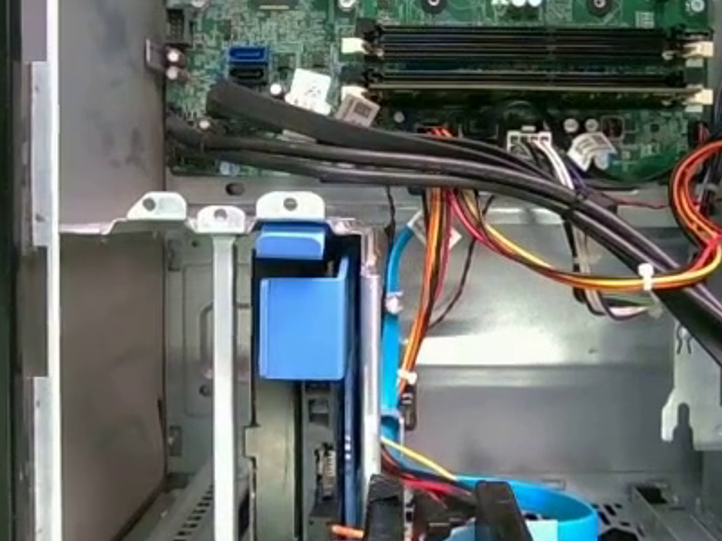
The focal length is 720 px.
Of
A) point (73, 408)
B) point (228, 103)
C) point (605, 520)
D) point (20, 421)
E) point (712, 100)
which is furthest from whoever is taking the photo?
point (605, 520)

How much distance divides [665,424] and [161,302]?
22.3 cm

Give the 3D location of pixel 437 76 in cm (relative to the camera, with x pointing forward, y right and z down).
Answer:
(30.5, 3.3, -8.4)

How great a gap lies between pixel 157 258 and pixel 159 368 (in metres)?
0.050

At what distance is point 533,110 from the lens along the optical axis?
0.951 ft

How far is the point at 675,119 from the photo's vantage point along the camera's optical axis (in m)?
0.311

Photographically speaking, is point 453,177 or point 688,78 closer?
point 453,177

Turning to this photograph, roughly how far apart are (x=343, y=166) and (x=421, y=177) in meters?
0.028

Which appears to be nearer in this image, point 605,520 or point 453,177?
point 453,177

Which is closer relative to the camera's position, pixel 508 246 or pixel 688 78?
pixel 508 246

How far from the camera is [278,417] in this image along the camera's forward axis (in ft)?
0.622

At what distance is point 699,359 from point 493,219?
0.359 feet

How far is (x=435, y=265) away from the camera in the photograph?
10.61 inches

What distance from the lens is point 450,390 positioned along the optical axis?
34.1cm

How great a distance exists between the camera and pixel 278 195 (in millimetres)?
181

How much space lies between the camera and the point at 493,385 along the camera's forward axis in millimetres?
339

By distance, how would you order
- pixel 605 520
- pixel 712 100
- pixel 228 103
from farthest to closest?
pixel 605 520 > pixel 712 100 > pixel 228 103

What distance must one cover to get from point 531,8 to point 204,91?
0.495 ft

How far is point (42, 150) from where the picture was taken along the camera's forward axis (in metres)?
0.174

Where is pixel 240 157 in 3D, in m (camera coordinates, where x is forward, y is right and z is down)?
(0.259, -0.043, -0.041)

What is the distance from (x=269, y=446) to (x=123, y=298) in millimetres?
125

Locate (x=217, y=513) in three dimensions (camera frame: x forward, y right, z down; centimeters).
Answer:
(19.2, -3.7, 6.3)

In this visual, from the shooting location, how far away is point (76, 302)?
244 millimetres
